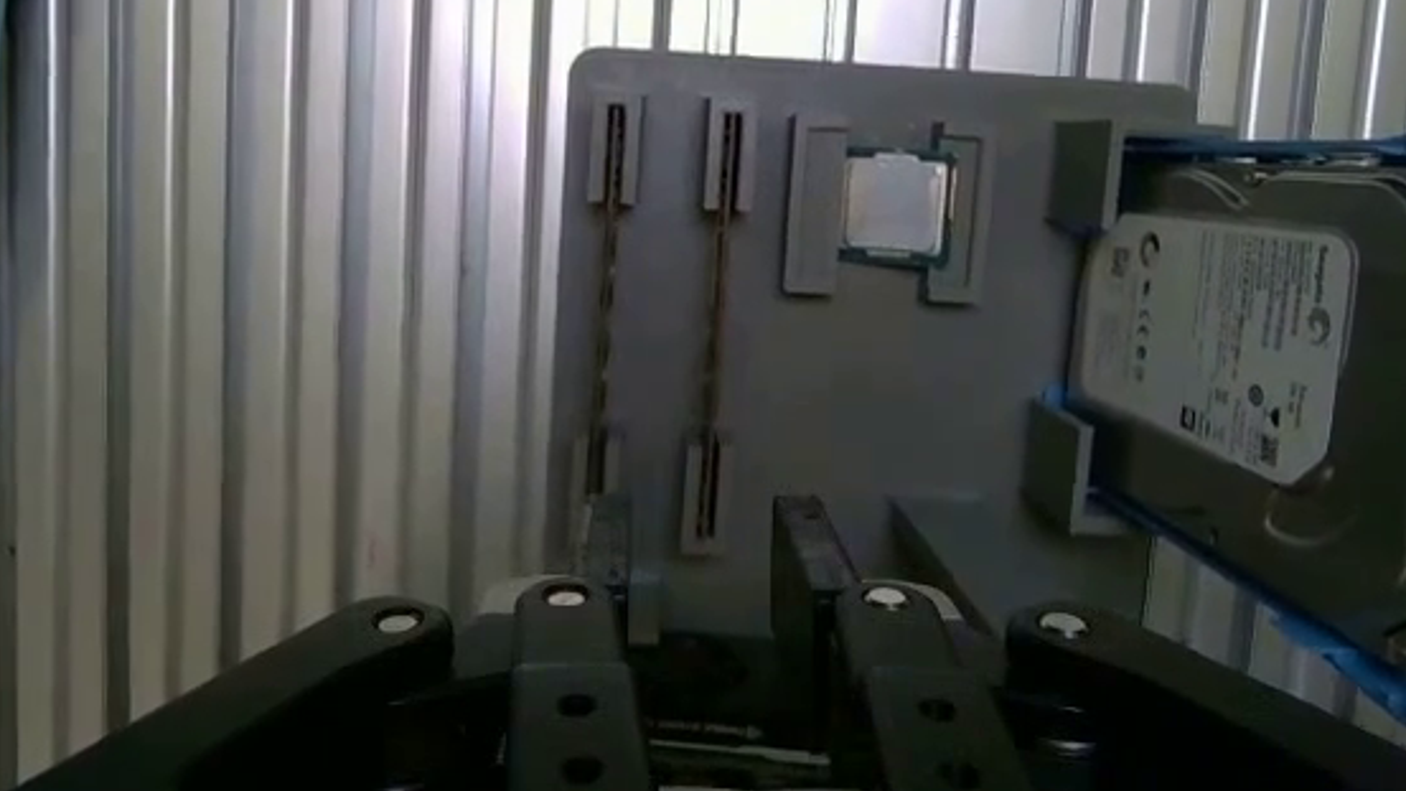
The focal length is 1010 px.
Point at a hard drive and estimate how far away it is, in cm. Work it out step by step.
Pixel: (1239, 339)
Edge pixels: (1255, 164), (1255, 586)
Span in pixels = 586 - 164 = 422 px
Physical span ~ 10.1 cm
Depth = focal length * physical span / span in pixels = 1010 * 10.1 / 422 = 24.2 cm
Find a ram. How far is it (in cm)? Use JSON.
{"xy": [715, 301], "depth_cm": 32.8}
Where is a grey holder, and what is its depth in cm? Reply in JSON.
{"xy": [832, 392], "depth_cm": 33.4}
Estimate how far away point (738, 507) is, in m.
0.34
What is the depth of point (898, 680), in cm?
9.5
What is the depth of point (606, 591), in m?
0.12
